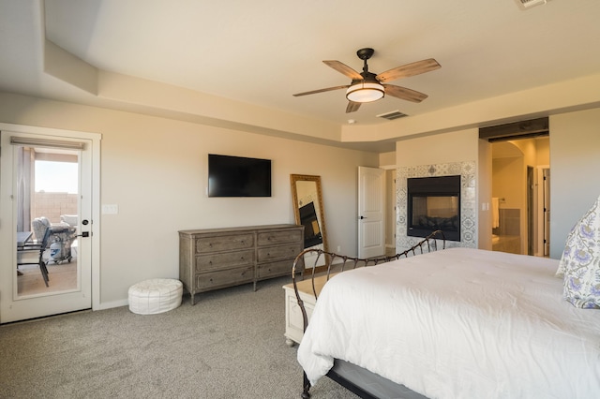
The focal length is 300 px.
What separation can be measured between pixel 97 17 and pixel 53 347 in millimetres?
2822

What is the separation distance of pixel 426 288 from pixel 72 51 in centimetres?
362

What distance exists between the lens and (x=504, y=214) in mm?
6797

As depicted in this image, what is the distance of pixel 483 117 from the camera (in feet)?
14.0

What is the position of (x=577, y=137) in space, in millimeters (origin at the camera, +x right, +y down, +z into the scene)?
(3520, -789, 3842)

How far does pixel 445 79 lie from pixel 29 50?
3.92 meters

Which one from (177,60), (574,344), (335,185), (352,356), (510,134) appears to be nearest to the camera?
(574,344)

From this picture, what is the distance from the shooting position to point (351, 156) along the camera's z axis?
21.1ft

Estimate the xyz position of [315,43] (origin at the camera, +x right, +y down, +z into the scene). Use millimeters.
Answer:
(139, -1398, 2717)

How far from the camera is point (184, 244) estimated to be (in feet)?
13.3

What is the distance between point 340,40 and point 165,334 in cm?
321

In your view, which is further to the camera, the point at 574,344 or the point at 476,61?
the point at 476,61

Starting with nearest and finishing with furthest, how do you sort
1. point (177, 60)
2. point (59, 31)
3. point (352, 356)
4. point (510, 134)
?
point (352, 356), point (59, 31), point (177, 60), point (510, 134)

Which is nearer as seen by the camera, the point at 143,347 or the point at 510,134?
the point at 143,347

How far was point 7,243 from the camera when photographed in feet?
10.6

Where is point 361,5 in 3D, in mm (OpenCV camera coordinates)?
(443, -1403, 2188)

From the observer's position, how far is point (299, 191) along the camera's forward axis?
5500mm

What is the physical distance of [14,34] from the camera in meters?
2.03

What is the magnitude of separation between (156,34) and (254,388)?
2.91 metres

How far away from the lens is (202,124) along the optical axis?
437cm

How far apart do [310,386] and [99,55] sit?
3.47m

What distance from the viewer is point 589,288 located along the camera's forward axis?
136 centimetres
